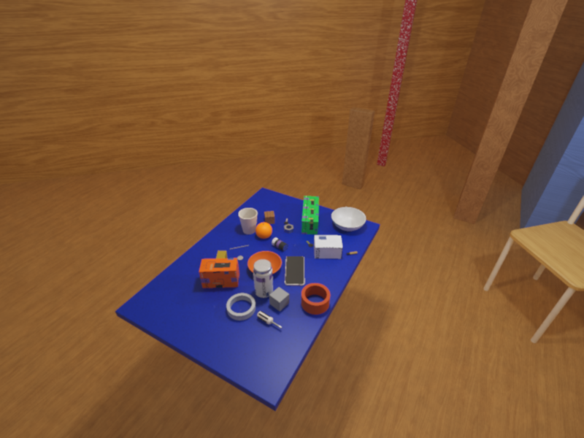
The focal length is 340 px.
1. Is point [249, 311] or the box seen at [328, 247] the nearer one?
point [249, 311]
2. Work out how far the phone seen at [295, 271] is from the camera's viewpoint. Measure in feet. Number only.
4.3
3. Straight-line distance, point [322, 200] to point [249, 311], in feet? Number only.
6.3
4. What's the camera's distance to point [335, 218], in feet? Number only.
5.1
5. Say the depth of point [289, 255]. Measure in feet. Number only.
4.6
